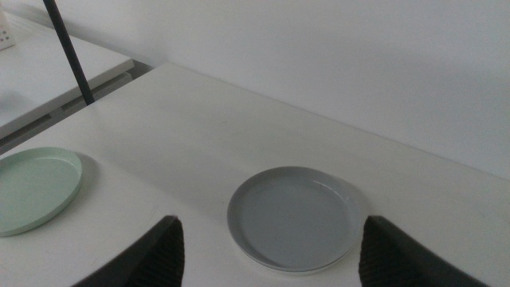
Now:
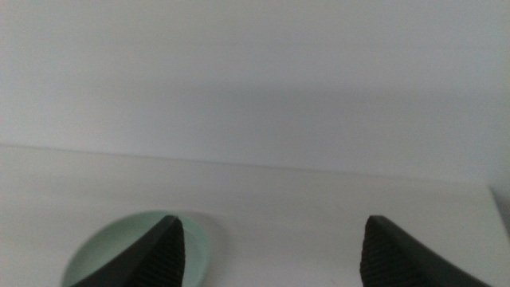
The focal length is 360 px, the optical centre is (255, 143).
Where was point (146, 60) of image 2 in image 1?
[340, 17]
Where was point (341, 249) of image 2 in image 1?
[508, 268]
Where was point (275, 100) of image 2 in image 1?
[472, 87]
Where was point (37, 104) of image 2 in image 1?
[224, 40]
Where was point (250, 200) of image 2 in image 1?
[409, 185]
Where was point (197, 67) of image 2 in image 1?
[392, 33]
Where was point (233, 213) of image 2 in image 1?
[388, 192]
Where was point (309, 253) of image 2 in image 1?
[469, 261]
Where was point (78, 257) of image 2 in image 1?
[241, 186]
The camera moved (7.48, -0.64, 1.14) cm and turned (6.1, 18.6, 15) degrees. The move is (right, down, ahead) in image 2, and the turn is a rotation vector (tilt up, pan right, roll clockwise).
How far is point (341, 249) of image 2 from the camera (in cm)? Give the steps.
Same point in image 1: (508, 268)
Lens distortion: small
With the camera's turn undone = (508, 268) rotated by (-6.1, -18.6, -15) degrees = (391, 241)
Parallax in x = 391 - 341 = 50 px
Pixels from centre = 391 - 255 = 136 px
Depth = (focal length · move right - pixels from centre · move ahead) / parallax = (360 · 7.48 - 136 · 1.14) / 50 = (2692.8 - 155.04) / 50 = 2537.76 / 50 = 50.8 cm
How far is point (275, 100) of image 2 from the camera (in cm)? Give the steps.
Same point in image 1: (472, 87)
Lens distortion: small
With the camera's turn undone = (472, 87) rotated by (-6.1, -18.6, -15) degrees = (320, 97)
Parallax in x = 320 - 275 = 45 px
Pixels from centre = 320 - 255 = 65 px
Depth = (focal length · move right - pixels from centre · move ahead) / parallax = (360 · 7.48 - 65 · 1.14) / 45 = (2692.8 - 74.1) / 45 = 2618.7 / 45 = 58.2 cm
